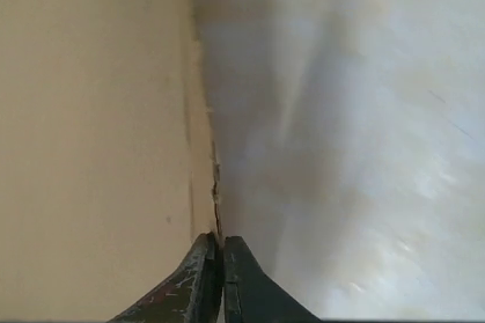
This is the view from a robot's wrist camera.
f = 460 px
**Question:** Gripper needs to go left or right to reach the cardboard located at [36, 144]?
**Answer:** Left, no doubt.

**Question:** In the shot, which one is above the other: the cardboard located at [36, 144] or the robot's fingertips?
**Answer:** The cardboard located at [36, 144] appears above the robot's fingertips in the shot.

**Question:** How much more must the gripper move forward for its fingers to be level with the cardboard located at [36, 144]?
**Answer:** 2.2 in.

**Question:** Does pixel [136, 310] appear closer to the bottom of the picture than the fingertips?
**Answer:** Yes.

